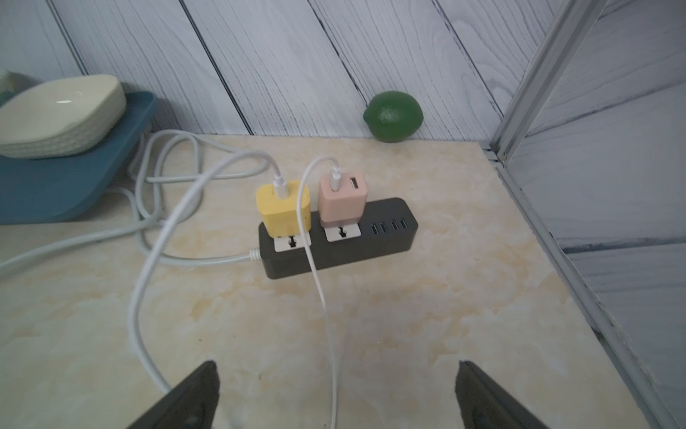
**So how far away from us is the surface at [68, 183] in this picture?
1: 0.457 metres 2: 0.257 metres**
2

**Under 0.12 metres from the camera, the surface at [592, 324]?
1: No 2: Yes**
1

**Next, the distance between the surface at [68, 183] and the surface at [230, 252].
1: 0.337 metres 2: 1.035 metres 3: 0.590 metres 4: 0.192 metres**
4

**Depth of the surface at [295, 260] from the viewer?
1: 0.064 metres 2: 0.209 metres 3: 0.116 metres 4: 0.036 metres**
2

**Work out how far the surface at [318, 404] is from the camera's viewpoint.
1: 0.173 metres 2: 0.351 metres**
1

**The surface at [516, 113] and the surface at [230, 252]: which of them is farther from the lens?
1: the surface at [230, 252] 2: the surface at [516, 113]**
2

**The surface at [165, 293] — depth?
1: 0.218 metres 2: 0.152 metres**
1

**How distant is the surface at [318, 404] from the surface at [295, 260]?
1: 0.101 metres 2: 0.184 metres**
1

